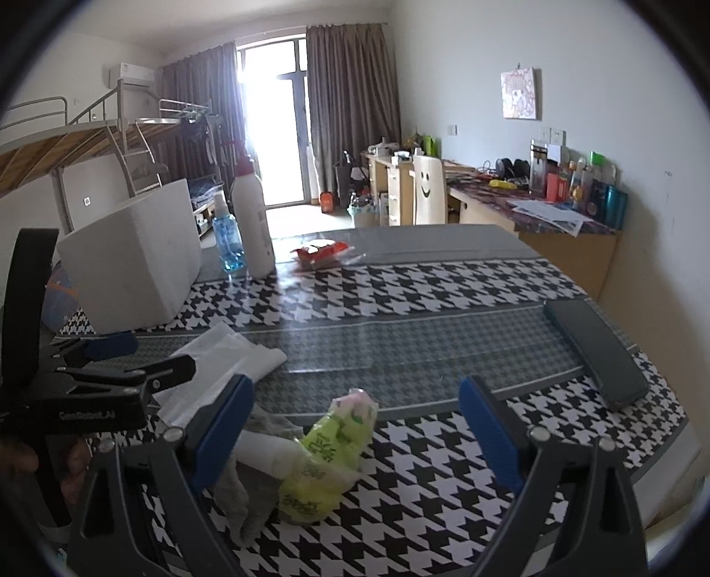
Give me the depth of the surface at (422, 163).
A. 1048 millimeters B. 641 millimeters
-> A
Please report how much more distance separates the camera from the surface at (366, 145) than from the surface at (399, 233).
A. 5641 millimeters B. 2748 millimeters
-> B
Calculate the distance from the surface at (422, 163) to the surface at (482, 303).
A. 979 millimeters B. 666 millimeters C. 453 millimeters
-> A
